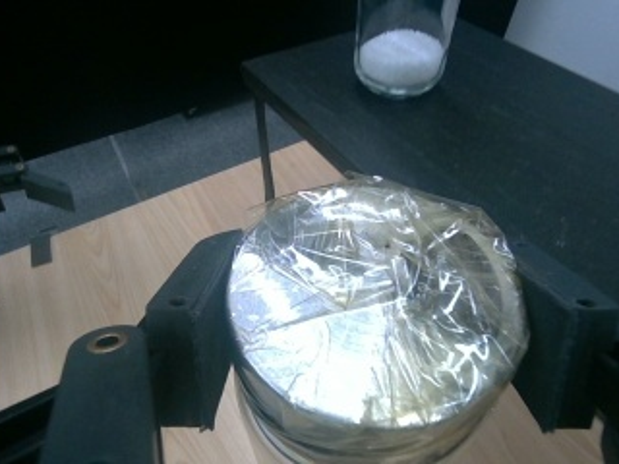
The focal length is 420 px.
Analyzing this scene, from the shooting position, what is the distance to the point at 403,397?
0.220 ft

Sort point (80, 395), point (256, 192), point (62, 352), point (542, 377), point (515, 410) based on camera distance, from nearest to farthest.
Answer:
point (80, 395)
point (542, 377)
point (515, 410)
point (62, 352)
point (256, 192)

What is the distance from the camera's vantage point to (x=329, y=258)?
84 millimetres

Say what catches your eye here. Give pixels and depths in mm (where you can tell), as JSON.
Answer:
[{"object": "white-lidded jar", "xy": [401, 43], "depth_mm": 254}, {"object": "film-covered jar", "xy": [378, 319]}]

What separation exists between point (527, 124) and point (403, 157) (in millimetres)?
91

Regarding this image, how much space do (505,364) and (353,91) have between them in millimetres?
268

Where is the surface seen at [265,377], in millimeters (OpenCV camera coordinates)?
(-7, 24, 71)

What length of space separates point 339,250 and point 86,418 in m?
0.05

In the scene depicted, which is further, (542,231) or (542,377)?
(542,231)

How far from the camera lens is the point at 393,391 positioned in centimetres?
6.8

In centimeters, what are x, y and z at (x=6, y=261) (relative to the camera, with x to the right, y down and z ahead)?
(-39.8, 4.0, 56.4)

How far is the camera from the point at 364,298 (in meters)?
0.08

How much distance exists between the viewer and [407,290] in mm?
79

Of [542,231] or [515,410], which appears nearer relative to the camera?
[542,231]

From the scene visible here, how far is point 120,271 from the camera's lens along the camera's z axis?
1.795ft

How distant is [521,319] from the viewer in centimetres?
7.8

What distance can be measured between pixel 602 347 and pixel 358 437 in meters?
0.04

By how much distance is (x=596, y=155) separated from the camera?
249 mm
